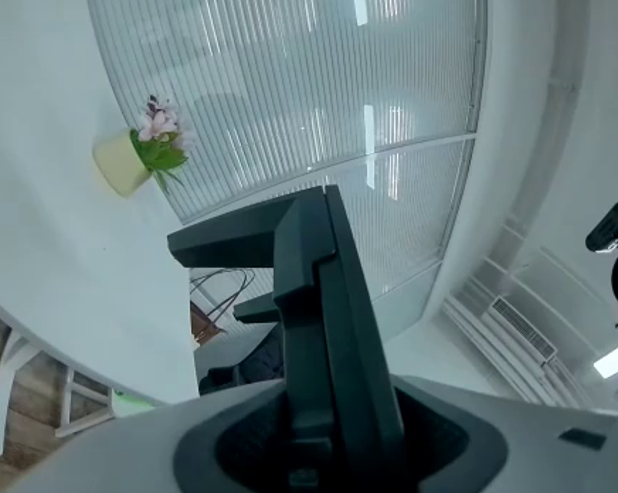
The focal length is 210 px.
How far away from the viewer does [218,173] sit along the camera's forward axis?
0.704m

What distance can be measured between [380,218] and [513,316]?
2019 millimetres

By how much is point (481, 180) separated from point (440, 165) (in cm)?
53.5

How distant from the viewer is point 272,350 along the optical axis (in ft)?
3.238

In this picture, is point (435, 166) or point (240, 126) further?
point (435, 166)

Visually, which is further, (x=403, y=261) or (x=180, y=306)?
(x=403, y=261)

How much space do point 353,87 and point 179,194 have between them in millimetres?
716

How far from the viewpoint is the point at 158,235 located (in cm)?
48.3

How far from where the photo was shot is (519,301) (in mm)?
1810

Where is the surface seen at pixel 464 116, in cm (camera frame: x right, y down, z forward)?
(84.1, -76.4, 94.0)

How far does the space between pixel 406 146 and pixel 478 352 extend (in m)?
2.700

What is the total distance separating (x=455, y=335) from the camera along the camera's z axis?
2278 mm

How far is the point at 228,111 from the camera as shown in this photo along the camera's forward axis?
2.000 feet

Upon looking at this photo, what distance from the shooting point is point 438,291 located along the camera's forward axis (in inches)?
81.82

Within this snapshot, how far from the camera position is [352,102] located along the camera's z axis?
0.728 meters

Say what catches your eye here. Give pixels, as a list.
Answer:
- telephone (325, 319)

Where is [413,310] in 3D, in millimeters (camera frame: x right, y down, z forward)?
(1159, 713, 2135)
